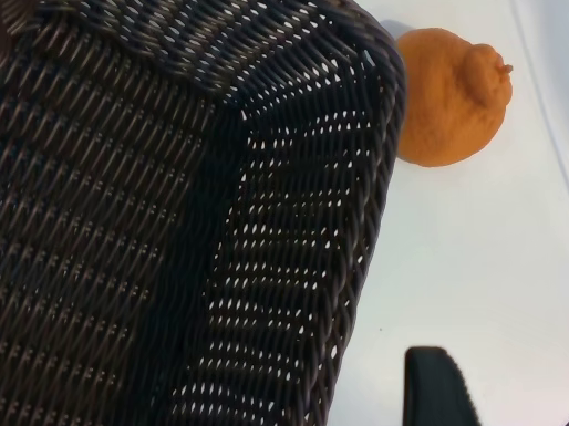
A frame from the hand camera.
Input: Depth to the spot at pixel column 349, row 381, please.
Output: Close to 15.1in.
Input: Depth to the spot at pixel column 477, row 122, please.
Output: Close to 14.8in.
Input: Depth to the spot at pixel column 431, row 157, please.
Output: Close to 15.4in.
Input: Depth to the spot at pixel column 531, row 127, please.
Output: Close to 19.6in.
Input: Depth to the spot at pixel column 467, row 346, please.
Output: Close to 17.8in.
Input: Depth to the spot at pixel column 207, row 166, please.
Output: Close to 13.7in.
